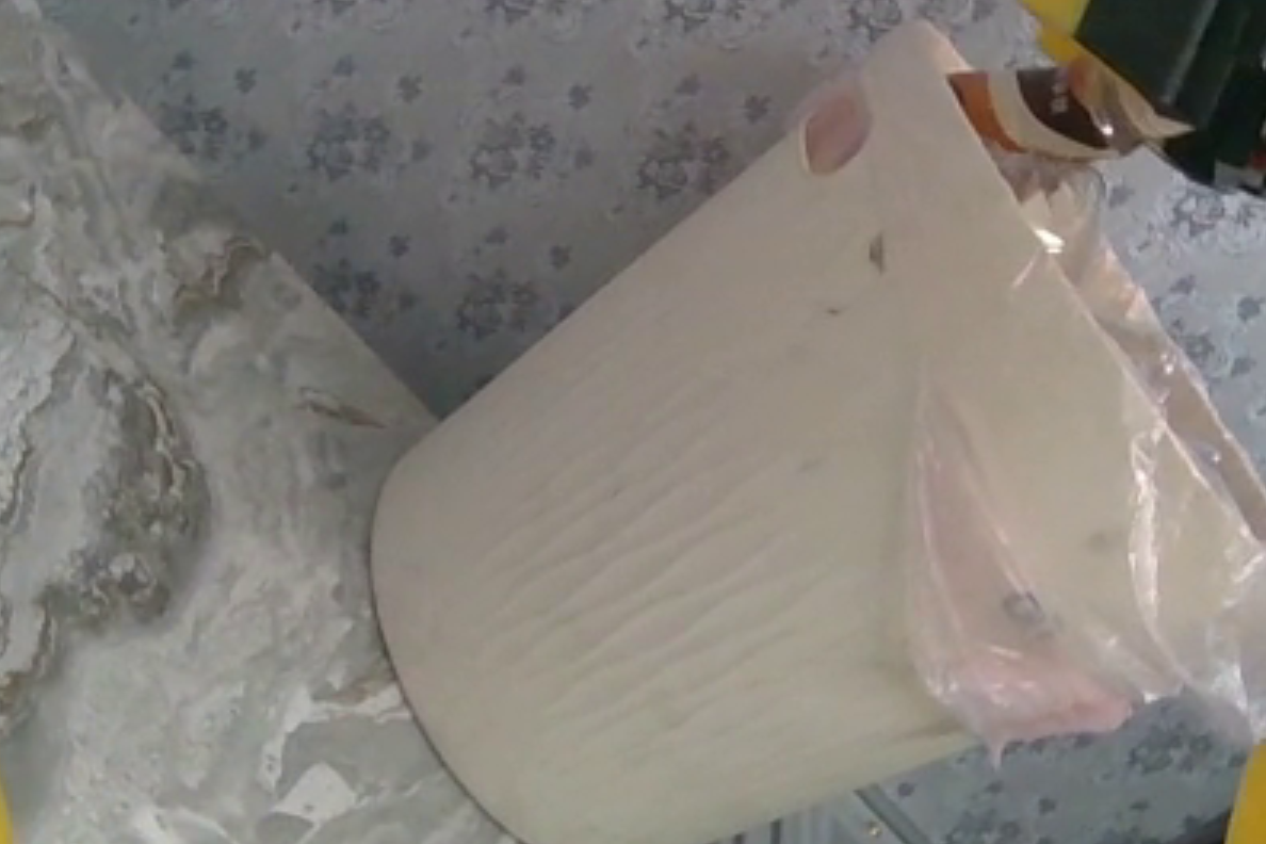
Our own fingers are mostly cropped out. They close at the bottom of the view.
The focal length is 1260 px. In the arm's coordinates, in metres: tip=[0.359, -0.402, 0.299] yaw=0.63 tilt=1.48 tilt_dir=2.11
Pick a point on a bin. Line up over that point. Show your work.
Bin: at (679, 529)
Where the gripper would land: below the picture
Gap right in the picture ≈ 0.172 m
Gap up in the picture ≈ 0.271 m
Picture right, in the arm's axes = (cos(yaw), sin(yaw)) = (cos(0.63), sin(0.63)) = (0.808, 0.589)
Picture up, in the arm's axes = (-sin(yaw), cos(yaw)) = (-0.589, 0.808)
Move = gap right × picture right + gap up × picture up = 0.172 × (0.808, 0.589) + 0.271 × (-0.589, 0.808) = (-0.021, 0.320) m
Target = tip + move = (0.359, -0.402) + (-0.021, 0.320) = (0.338, -0.082) m
Distance to move = √((-0.021)² + 0.320²) = 0.321 m
Lined up already (within 0.02 m)? 0.321 ≥ 0.02, so no
